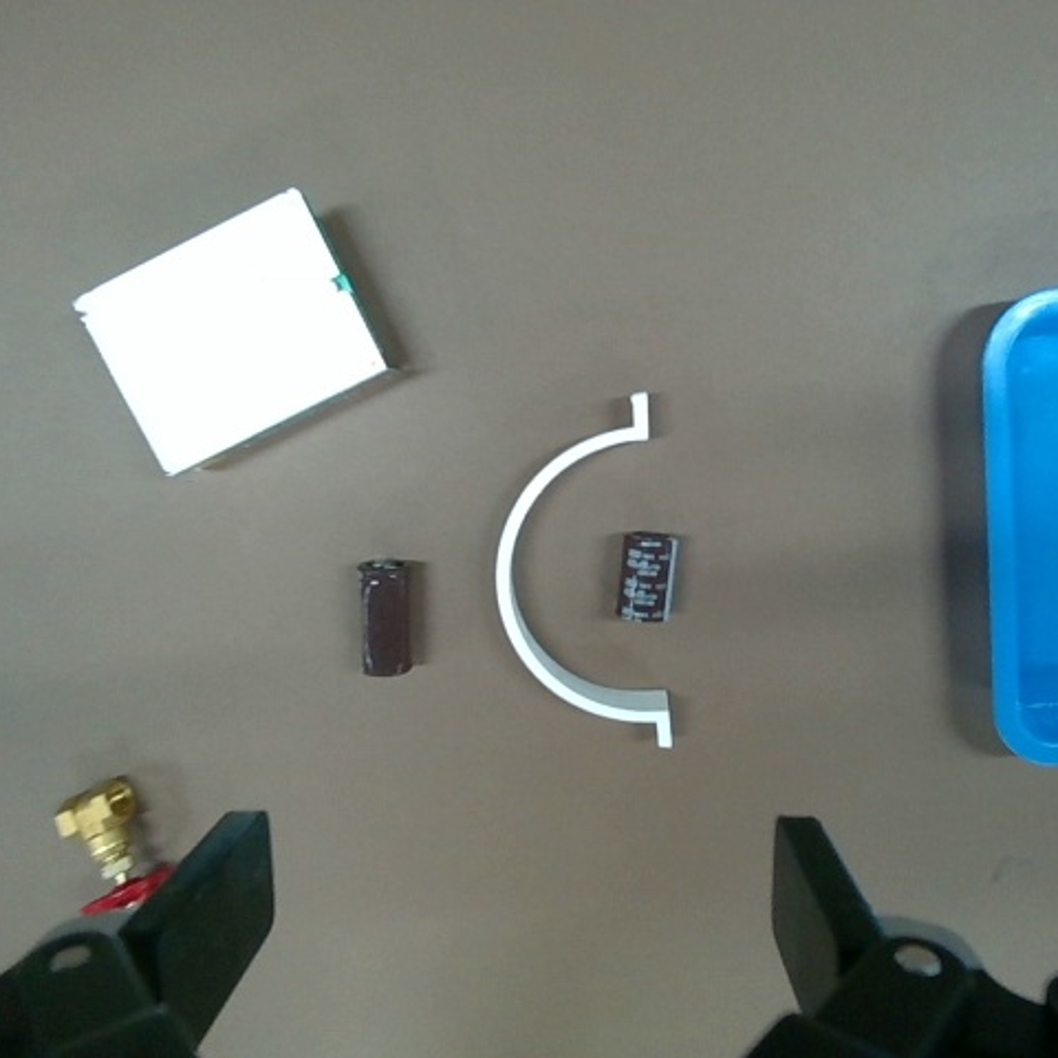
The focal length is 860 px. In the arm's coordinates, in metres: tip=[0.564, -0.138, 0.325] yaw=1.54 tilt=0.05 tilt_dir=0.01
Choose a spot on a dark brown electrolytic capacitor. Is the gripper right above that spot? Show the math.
Dark brown electrolytic capacitor: pixel (384, 578)
Going straight down, the gripper lands at: (556, 566)
Error right in the image ~ -0.095 m
Error up in the image ~ -0.002 m
Image right, in the arm's axes = (cos(yaw), sin(yaw)) = (cos(1.54), sin(1.54)) = (0.031, 1.000)
Image up, in the arm's axes = (-sin(yaw), cos(yaw)) = (-1.000, 0.031)
Move = error right * image right + error up * image up = -0.095 * (0.031, 1.000) + (-0.002) * (-1.000, 0.031) = (-0.001, -0.095) m
Target = tip + move = (0.564, -0.138) + (-0.001, -0.095) = (0.563, -0.233) m
Distance to move = sqrt((-0.001)**2 + (-0.095)**2) = 0.095 m
Lined up (within 0.02 m)? 0.095 >= 0.02, so no
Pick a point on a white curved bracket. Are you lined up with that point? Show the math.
White curved bracket: pixel (640, 706)
Going straight down, the gripper lands at: (556, 566)
Error right in the image ~ 0.046 m
Error up in the image ~ -0.080 m
Image right, in the arm's axes = (cos(yaw), sin(yaw)) = (cos(1.54), sin(1.54)) = (0.031, 1.000)
Image up, in the arm's axes = (-sin(yaw), cos(yaw)) = (-1.000, 0.031)
Move = error right * image right + error up * image up = 0.046 * (0.031, 1.000) + (-0.080) * (-1.000, 0.031) = (0.081, 0.044) m
Target = tip + move = (0.564, -0.138) + (0.081, 0.044) = (0.645, -0.094) m
Distance to move = sqrt(0.081**2 + 0.044**2) = 0.092 m
Lined up (within 0.02 m)? 0.092 >= 0.02, so no
